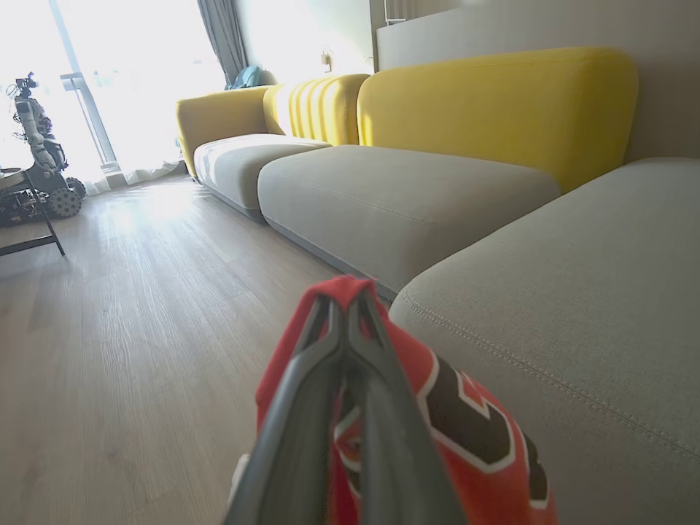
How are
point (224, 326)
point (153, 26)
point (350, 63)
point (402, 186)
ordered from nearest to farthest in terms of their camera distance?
point (402, 186)
point (224, 326)
point (350, 63)
point (153, 26)

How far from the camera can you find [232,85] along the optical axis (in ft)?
11.977

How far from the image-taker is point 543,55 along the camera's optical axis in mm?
1038

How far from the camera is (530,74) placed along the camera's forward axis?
1.061 m

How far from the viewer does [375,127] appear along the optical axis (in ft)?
5.797

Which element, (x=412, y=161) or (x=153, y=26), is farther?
(x=153, y=26)

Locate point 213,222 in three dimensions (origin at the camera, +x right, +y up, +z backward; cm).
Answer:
(-80.4, 23.4, -208.4)

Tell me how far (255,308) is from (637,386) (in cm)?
106.4

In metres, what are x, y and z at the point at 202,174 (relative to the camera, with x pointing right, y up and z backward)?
(-1.068, 0.635, -2.550)

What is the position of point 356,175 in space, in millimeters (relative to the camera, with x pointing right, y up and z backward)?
(22, 297, -1205)

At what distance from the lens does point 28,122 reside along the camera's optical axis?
243.7 centimetres

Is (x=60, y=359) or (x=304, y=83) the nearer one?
(x=60, y=359)

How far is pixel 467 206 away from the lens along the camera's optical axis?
0.878 metres

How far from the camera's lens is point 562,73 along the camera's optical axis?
0.987 meters

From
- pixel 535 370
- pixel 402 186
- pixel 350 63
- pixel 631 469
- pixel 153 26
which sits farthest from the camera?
pixel 153 26

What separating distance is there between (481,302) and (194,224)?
6.429 feet

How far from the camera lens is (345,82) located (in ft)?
6.278

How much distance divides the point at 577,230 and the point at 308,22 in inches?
104.73

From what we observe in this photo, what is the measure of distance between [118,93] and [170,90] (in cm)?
45.1

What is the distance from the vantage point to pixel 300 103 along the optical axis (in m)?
2.292

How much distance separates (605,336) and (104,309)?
5.128 feet

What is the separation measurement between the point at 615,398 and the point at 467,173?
80.4cm

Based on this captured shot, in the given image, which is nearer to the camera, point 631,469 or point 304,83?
point 631,469
